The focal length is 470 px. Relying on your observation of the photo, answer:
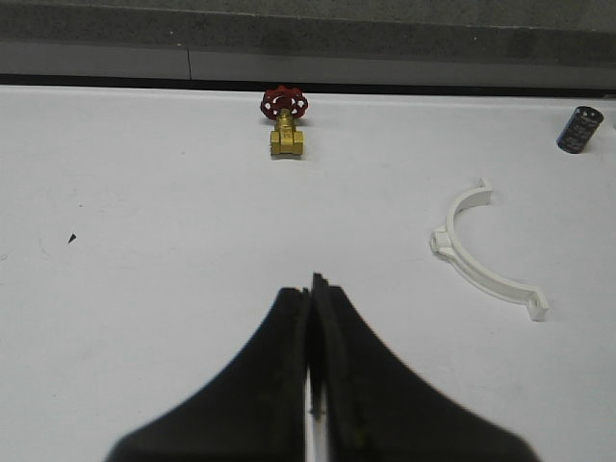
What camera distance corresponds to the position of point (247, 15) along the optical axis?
50.5 centimetres

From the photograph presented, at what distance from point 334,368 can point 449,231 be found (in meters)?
0.36

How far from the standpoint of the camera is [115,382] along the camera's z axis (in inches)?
12.66

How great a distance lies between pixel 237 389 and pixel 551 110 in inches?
24.61

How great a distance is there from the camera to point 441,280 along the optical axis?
0.40 m

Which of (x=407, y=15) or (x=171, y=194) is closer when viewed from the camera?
(x=171, y=194)

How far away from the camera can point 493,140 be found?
543 mm

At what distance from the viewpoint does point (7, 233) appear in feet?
1.31

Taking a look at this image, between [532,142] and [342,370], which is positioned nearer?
[342,370]

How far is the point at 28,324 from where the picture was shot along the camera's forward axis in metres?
0.34

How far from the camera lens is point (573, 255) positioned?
432 millimetres

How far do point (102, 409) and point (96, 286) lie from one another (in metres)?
0.10

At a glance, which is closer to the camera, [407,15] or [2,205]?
[2,205]

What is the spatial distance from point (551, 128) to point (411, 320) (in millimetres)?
337

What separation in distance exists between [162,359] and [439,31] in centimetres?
44.4

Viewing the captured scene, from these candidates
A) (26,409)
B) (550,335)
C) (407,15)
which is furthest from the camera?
(407,15)

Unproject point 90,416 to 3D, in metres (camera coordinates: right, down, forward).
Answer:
(-0.140, 0.133, 0.306)

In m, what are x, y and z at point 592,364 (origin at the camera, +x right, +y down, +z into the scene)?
(0.214, 0.117, 0.359)

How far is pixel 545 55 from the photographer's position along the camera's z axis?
0.58 metres

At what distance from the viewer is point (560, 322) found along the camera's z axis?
38.2 centimetres

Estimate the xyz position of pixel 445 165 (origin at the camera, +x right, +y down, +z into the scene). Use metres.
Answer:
(0.146, -0.048, 0.508)

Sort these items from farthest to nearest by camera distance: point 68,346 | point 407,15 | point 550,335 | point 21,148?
point 407,15 → point 21,148 → point 550,335 → point 68,346

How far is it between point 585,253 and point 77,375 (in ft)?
1.41
